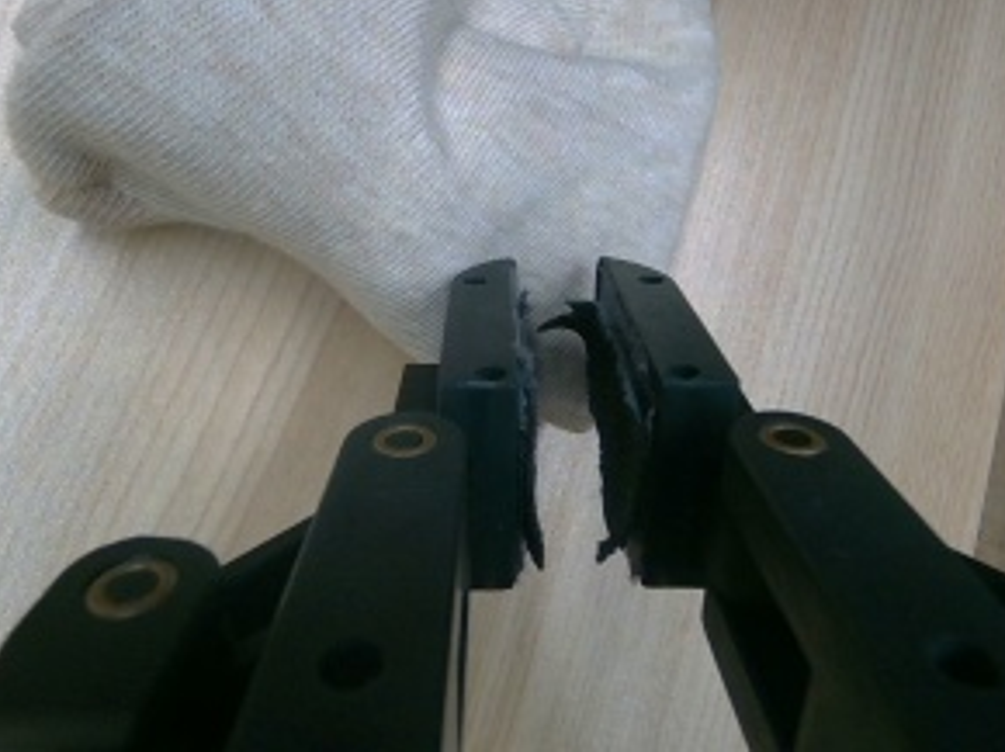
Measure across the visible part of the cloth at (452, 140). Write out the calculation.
Physical size ≈ 8.9 cm
Endpoints: (15, 140), (701, 140)
Apparent size = 701 - 15 = 686 px
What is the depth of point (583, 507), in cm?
12.6
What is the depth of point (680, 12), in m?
0.114
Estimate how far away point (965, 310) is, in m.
0.149
